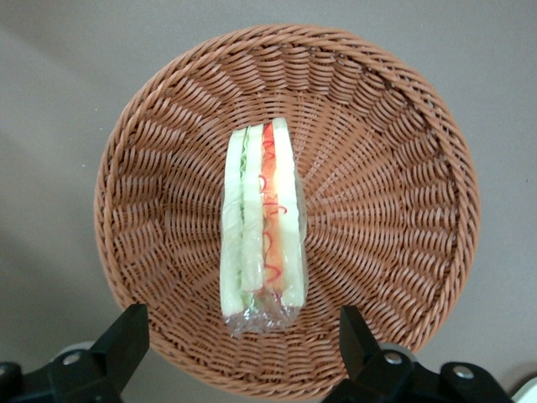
<question>How wide do my fingers need to spread to hold the sandwich at (262, 226)?</question>
<answer>Best guess: 5.4 centimeters.</answer>
<question>How far does the basket at (394, 211) sit from the sandwich at (262, 226)?</question>
<answer>Around 13.9 centimeters.</answer>
